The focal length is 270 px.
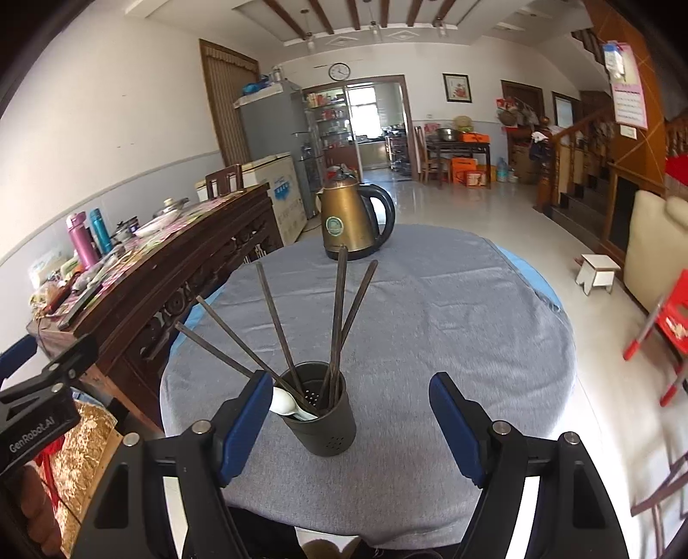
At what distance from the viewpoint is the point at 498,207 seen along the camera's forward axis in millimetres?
2628

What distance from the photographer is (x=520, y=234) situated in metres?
1.983

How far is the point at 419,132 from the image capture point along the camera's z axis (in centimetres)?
362.8

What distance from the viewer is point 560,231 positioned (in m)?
1.961

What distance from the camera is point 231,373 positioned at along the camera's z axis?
428 mm

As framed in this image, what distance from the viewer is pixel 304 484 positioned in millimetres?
261

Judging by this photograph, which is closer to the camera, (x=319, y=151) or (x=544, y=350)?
(x=544, y=350)

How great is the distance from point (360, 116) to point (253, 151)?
239.6 centimetres

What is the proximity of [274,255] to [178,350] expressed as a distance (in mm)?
452

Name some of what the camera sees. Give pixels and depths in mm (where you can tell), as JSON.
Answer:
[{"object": "white spoon", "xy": [285, 404], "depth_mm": 243}, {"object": "small white stool", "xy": [597, 273]}, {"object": "brass-coloured electric kettle", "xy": [354, 221], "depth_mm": 649}, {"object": "grey cloth", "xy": [452, 310], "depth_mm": 472}, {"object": "dark cylindrical utensil holder", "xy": [323, 423], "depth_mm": 240}]

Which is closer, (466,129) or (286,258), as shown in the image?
(286,258)

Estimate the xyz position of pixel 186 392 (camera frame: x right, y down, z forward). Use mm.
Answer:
(-296, 164, 401)

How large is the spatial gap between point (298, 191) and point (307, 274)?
93.01 inches

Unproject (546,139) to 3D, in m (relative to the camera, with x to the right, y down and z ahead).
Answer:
(2.130, -1.764, 1.818)

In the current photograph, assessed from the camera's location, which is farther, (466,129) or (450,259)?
(466,129)

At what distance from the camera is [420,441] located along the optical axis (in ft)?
0.941

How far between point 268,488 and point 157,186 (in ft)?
6.680

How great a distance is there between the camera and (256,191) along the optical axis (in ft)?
3.155
